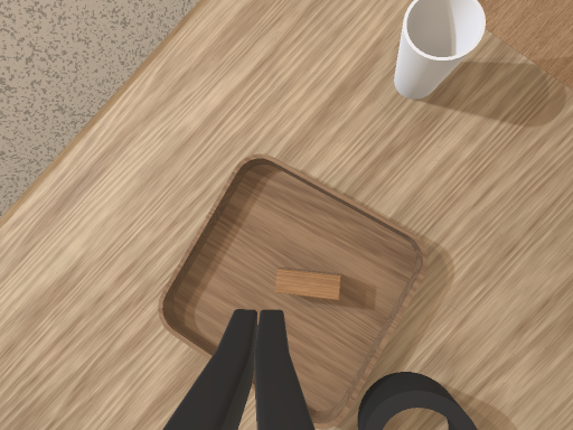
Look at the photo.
- Where is the cup relative to my fingertips, in my own frame? No need to be exact. Don't use digits.
- sixteen centimetres right, fourteen centimetres up and twenty-nine centimetres forward
- Robot, is the block under 30 centimetres from your finger tips? Write 1 for yes and 0 for no.
- 1
- If the gripper were to line up with the tray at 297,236, would it shift left or right?
- right
- How far is the tray beyond where the jaws currently end, along the gripper axis? No need to be exact. Don't use digits.
- twenty-five centimetres
- To reach the point at 557,382, how far do I go left or right, up or down, forward or back? No need to be exact. Don't use digits.
- twenty-eight centimetres right, nineteen centimetres down and seventeen centimetres forward
- How much higher or lower than the tool line is the point at 401,395, as seen by the wrist camera? No need to be exact. Don't use digits.
- eighteen centimetres down
- What is the depth gap between the gripper fingertips and the point at 401,395, along the approach direction only? No need to be exact. Don't use digits.
- fourteen centimetres
- Which way, and how far, should the hand shift sideways to be centered on the point at 401,395? No need to be exact. Don't use digits.
- eleven centimetres right
